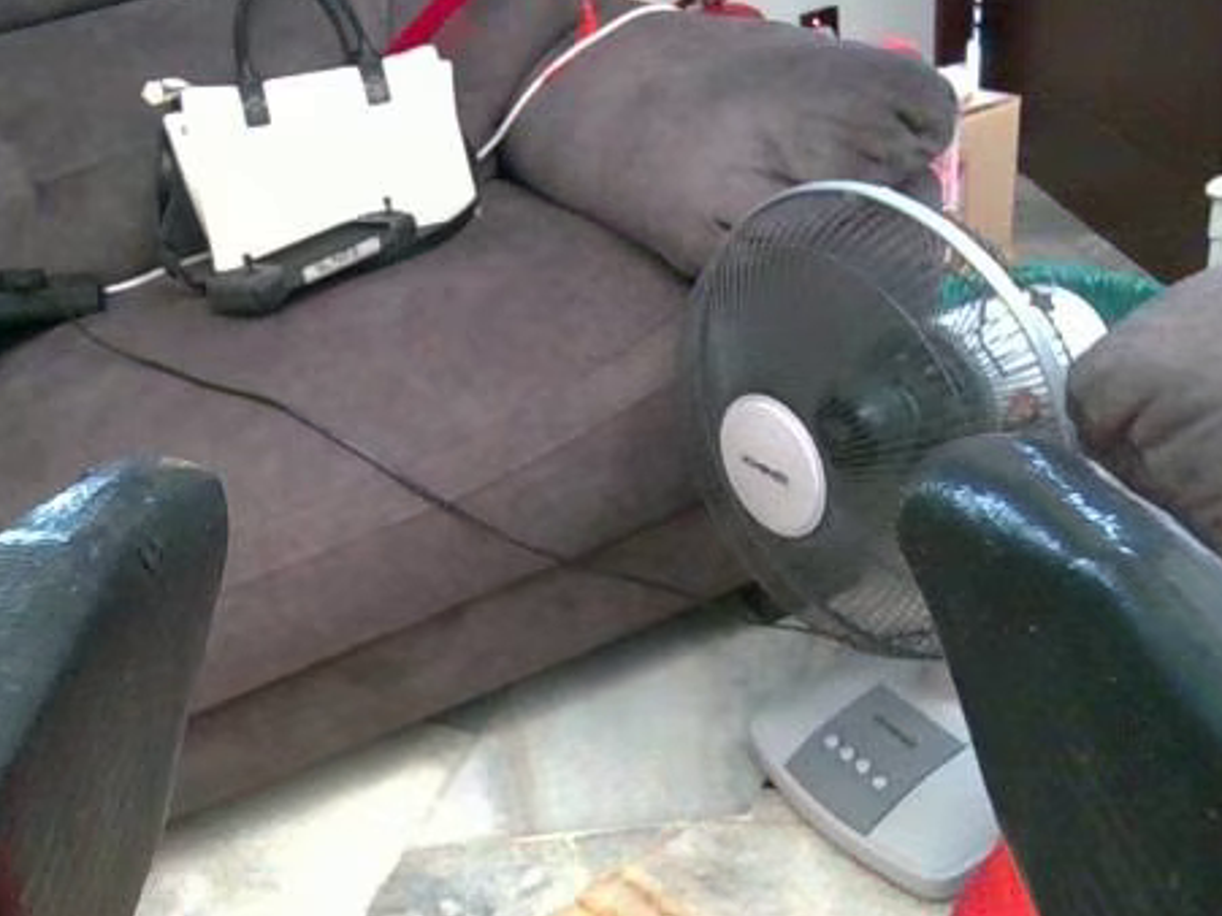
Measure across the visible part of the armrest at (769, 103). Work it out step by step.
True size ≈ 37.3 cm
Endpoints: (546, 195), (895, 53)
Size in the image = sqrt((895 - 546)^2 + (195 - 53)^2) = 377 px
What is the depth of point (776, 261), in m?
0.76
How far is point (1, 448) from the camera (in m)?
0.94
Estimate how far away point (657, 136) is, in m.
1.00
